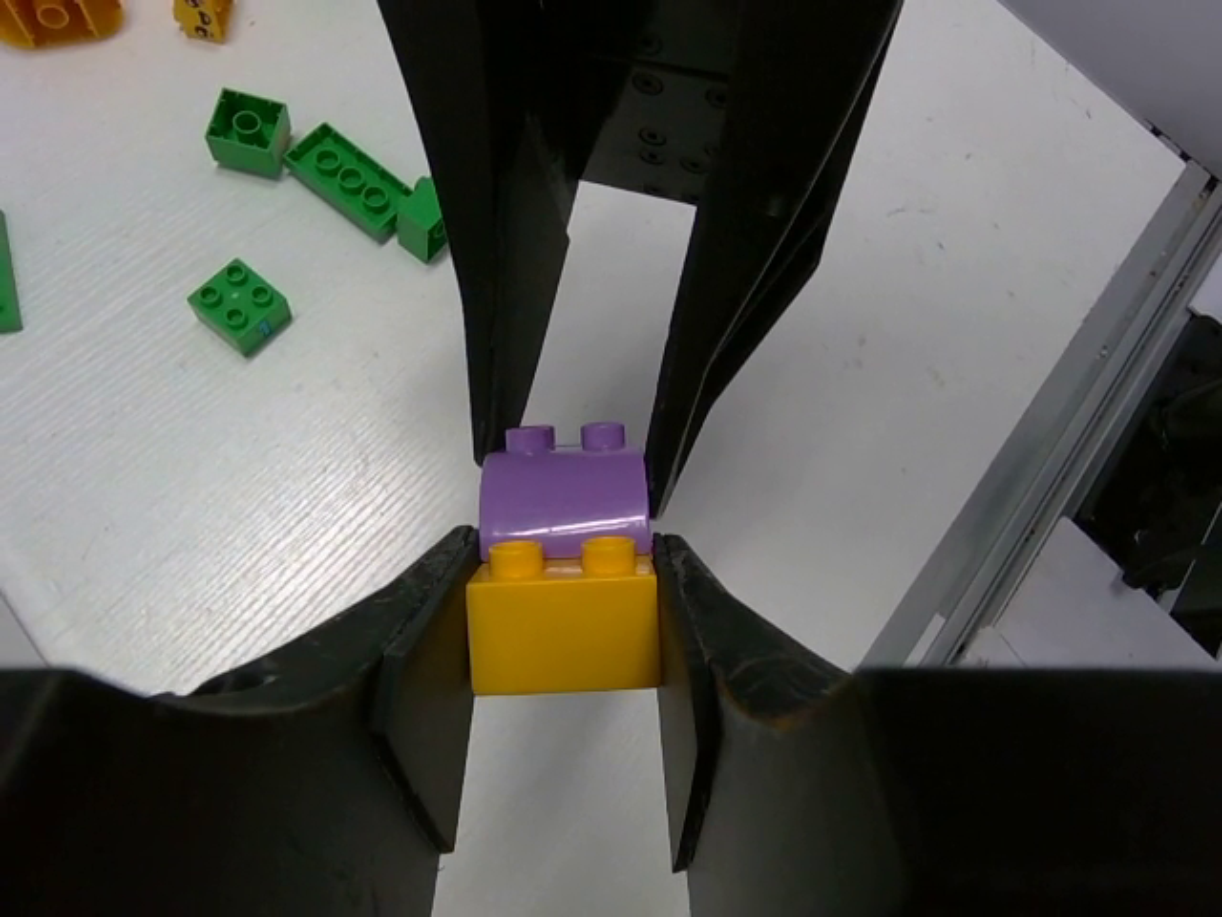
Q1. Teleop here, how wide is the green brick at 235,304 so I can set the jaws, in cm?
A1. 3.6 cm

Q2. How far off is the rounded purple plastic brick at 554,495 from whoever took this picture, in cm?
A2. 14.0 cm

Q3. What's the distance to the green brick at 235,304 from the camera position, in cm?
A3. 35.2 cm

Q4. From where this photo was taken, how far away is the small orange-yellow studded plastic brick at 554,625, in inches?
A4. 4.8 in

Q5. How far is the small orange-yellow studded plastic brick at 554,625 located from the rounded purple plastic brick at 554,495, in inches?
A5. 1.1 in

